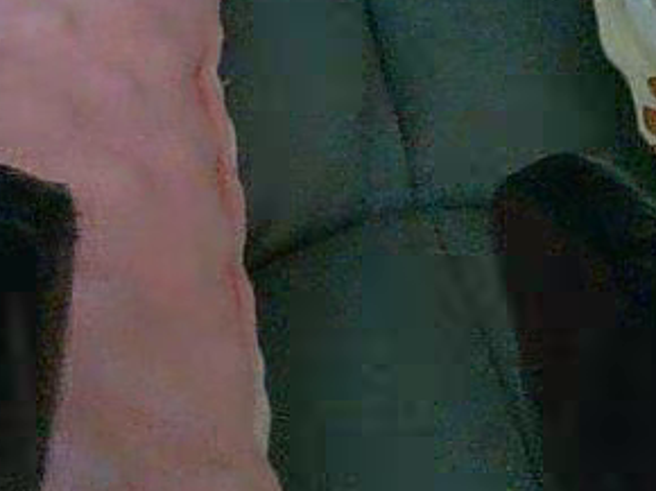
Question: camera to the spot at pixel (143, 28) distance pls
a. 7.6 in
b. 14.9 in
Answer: a

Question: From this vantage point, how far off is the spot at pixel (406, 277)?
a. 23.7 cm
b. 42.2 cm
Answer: a

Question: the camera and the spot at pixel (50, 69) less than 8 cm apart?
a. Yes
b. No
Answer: b

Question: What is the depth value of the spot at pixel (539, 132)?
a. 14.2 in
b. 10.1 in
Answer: b

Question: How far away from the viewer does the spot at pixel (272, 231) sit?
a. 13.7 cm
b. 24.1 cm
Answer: b

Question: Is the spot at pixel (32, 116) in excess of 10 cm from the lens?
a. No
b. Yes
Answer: b

